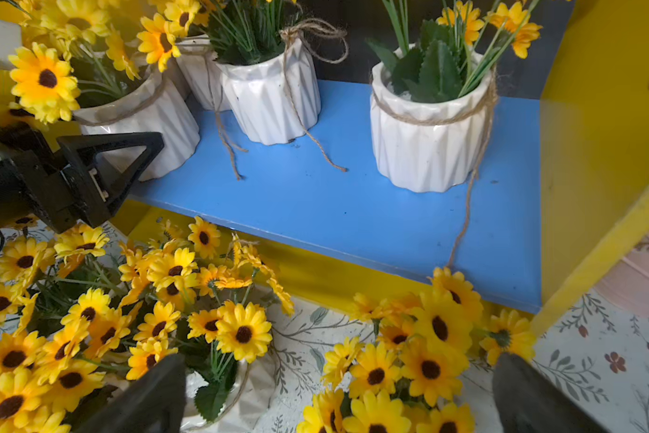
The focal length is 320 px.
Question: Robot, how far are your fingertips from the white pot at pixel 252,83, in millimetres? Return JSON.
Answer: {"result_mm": 250}

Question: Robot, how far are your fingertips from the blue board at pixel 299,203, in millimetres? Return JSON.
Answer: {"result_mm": 200}

